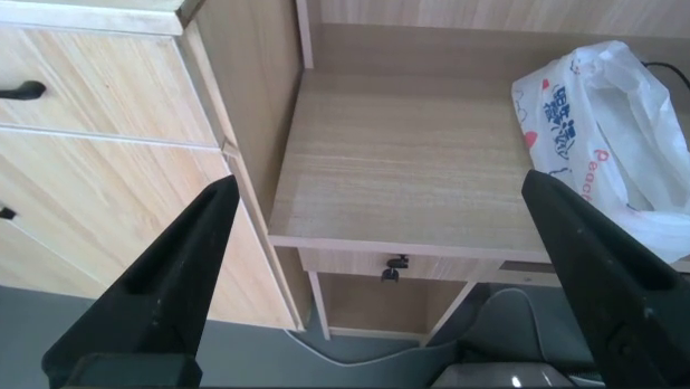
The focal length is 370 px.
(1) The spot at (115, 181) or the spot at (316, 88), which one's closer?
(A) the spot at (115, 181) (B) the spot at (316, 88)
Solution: A
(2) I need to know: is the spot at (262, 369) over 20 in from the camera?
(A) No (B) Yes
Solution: B
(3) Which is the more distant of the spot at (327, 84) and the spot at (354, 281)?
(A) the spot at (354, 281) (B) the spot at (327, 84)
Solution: A
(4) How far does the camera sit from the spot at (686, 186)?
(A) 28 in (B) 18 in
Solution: B
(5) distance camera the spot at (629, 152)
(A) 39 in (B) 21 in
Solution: B
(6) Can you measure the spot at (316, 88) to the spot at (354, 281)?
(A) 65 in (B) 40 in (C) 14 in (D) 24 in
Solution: D
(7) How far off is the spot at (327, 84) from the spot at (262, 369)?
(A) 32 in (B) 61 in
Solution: A
